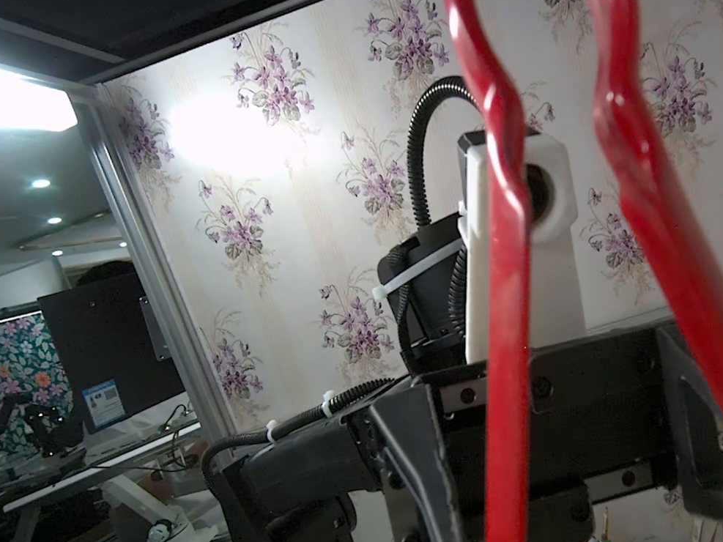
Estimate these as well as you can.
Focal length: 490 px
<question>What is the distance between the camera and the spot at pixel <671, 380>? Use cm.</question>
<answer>roughly 16.0 centimetres</answer>
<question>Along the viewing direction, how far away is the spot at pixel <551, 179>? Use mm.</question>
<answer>roughly 162 millimetres</answer>
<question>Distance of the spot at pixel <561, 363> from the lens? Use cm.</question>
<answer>roughly 16.9 centimetres</answer>
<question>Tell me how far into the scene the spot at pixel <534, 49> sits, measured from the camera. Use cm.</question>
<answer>roughly 67.0 centimetres</answer>
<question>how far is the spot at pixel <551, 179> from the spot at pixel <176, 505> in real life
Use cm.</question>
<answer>roughly 155.0 centimetres</answer>
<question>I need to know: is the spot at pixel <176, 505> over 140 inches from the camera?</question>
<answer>no</answer>
